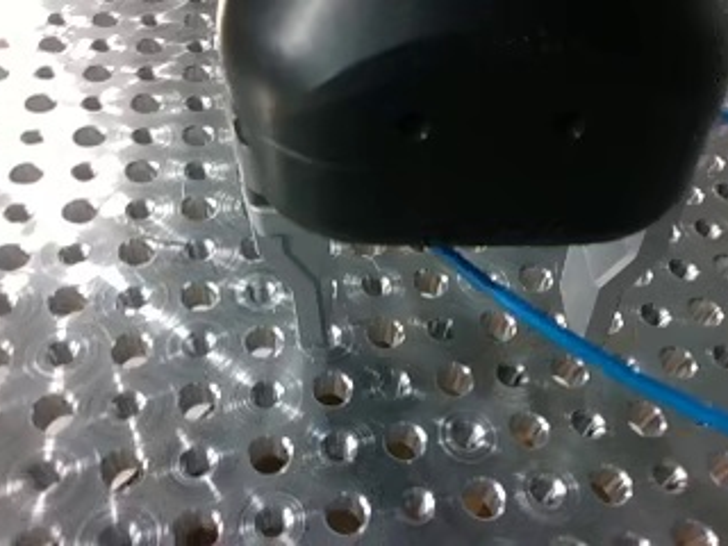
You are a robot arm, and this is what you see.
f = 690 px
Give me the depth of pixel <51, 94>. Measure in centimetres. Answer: around 20.6 cm
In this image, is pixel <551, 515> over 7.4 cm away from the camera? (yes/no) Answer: yes
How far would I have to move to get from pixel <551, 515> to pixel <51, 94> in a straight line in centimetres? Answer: around 17.6 cm
